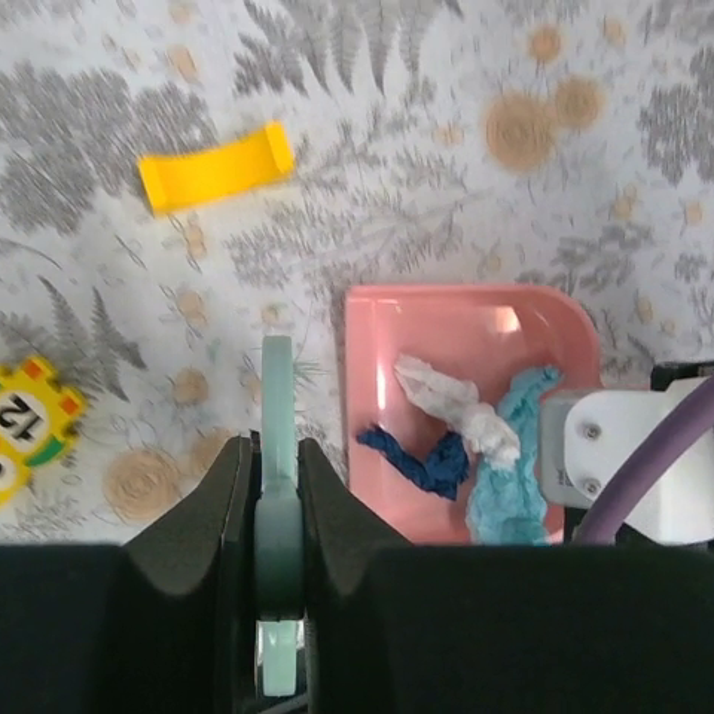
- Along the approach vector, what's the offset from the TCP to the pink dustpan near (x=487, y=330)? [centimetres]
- The pink dustpan near (x=487, y=330) is 16.6 cm ahead.
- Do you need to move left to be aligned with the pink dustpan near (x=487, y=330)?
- No
